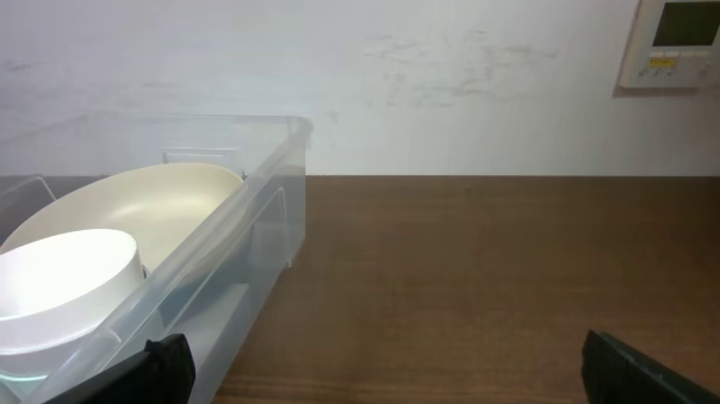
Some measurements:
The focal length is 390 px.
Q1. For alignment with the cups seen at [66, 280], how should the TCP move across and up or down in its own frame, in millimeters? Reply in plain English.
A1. The in-plane displacement from the gripper axis to the cups seen at [66, 280] amounts to 196 millimeters to the left and 67 millimeters down.

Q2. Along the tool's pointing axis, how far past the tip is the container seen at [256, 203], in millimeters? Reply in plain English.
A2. Along the tool axis, the container seen at [256, 203] sits beyond the tool tip by 189 millimeters.

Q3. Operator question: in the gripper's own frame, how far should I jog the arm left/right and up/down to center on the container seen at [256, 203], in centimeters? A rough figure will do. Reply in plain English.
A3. In the end effector's frame, pointing the fingers straight at the container seen at [256, 203] calls for a shift of 9 centimeters to the left and 4 centimeters down.

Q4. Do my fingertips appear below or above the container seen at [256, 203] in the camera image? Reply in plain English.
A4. The fingertips appear below the container seen at [256, 203] in the camera image.

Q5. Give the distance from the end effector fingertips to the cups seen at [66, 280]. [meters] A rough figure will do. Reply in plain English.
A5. The cups seen at [66, 280] sits 0.24 meters from the gripper's fingertips.

